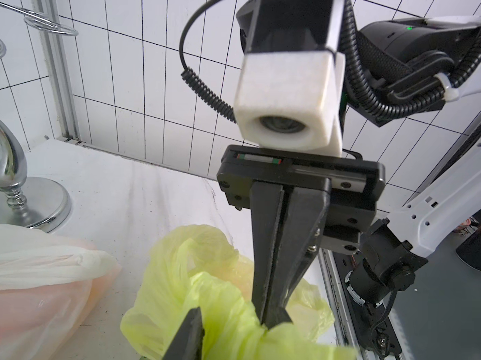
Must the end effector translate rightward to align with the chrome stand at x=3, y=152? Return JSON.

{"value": false}

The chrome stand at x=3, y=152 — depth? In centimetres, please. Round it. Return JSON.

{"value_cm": 35}

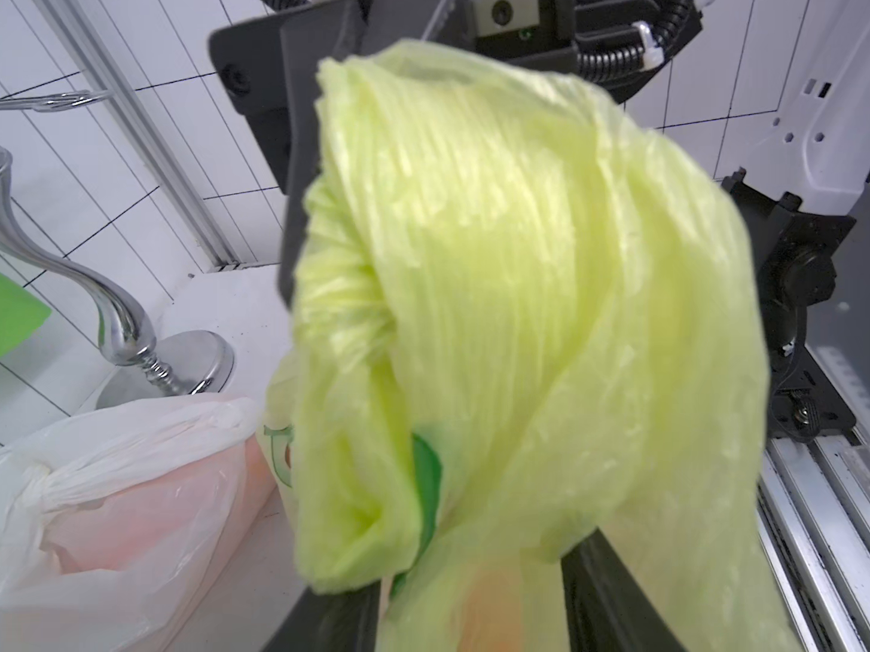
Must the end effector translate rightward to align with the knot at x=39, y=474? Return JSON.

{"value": false}

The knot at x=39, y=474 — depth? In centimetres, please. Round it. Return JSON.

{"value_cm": 28}

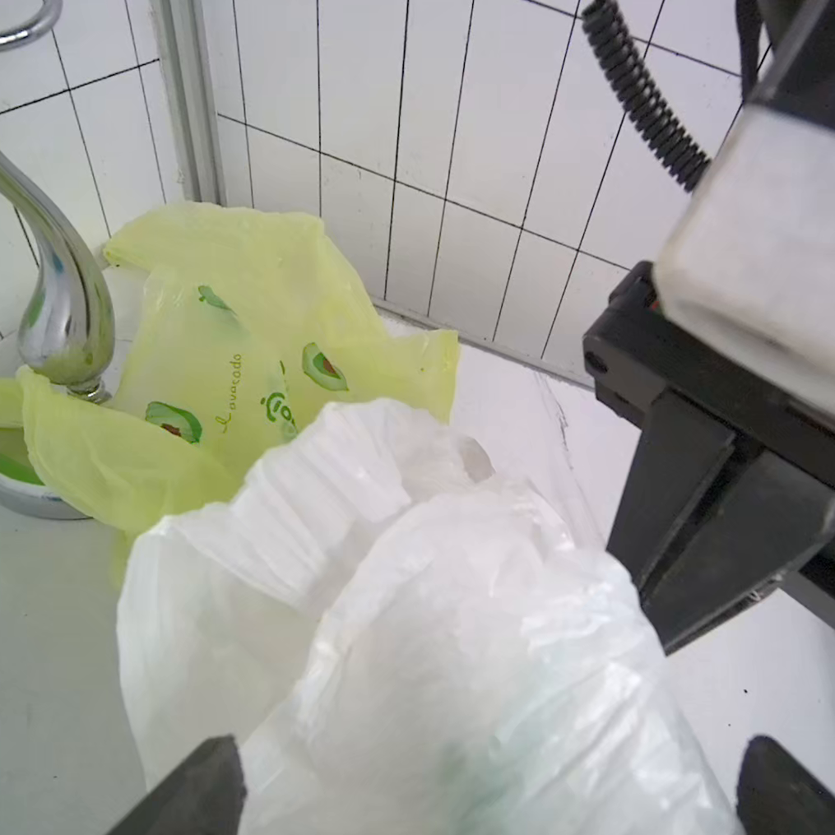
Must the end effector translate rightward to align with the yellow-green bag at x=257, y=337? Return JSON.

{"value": false}

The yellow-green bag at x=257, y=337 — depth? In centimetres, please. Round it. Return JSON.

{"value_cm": 35}

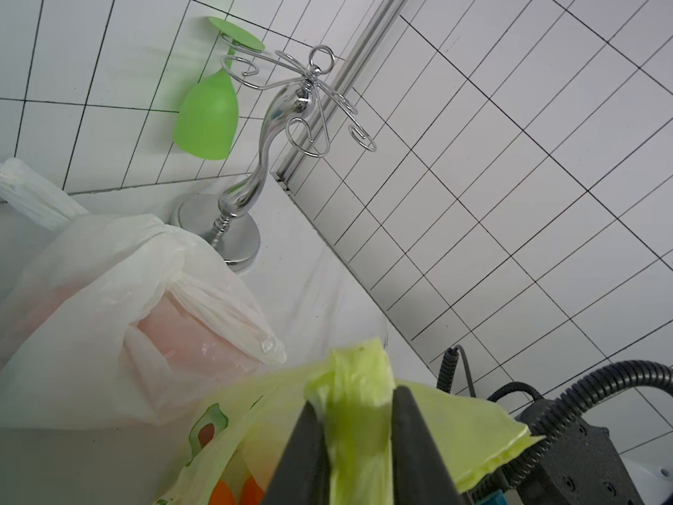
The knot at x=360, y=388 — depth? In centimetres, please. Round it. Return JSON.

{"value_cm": 8}

